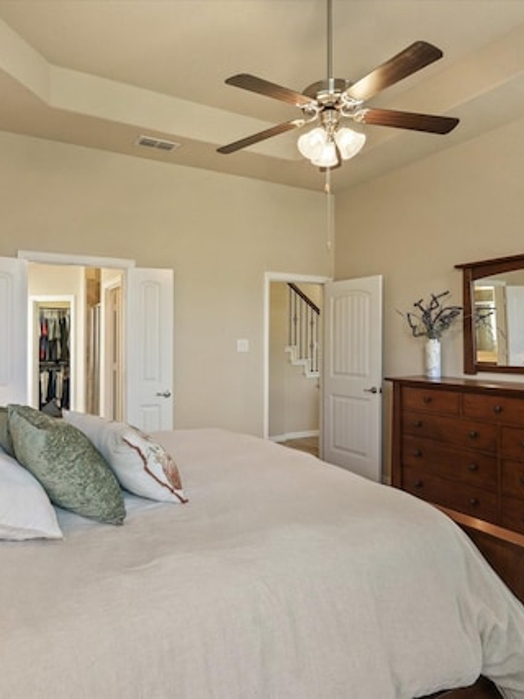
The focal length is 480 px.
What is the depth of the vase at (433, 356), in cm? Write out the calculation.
Endpoints: (432, 338), (433, 378)
True size ~ 32.5 cm
Apparent size = sqrt((433 - 432)**2 + (378 - 338)**2) = 40 px
Depth = focal length * true size / apparent size = 480 * 32.5 / 40 = 390.0 cm
